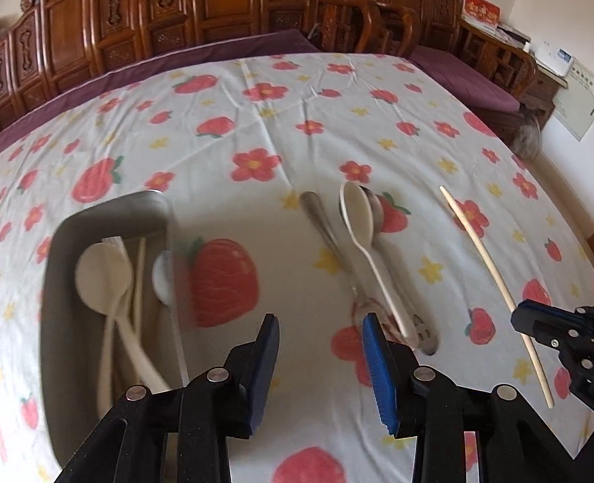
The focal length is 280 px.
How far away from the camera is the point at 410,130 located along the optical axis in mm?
353

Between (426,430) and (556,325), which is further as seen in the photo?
(556,325)

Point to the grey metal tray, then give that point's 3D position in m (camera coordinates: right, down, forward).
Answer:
[108, 210], at (-0.160, -0.027, 0.197)

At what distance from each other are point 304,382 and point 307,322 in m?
0.045

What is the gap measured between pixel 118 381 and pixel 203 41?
1.171m

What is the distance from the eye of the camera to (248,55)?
74.8 centimetres

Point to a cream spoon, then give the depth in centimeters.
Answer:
(362,233), 23.8 centimeters

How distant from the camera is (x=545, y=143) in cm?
113.1

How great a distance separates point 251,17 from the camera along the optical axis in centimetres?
84.2

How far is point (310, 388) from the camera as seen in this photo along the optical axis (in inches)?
6.87

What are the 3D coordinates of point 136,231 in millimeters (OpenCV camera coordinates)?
(-146, -10, 225)

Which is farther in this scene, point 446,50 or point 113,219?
point 446,50

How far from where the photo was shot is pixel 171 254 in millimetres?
168

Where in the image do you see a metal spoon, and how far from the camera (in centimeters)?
(378, 214), 25.0 centimeters

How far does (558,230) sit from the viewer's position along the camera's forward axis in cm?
27.1

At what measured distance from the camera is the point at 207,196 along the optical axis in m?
0.266

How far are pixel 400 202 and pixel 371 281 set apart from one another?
0.098 meters

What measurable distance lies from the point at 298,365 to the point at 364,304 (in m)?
0.070

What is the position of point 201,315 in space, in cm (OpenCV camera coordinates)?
(-7.4, 5.5, 20.1)

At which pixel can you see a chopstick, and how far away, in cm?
(139, 278), 20.7 cm
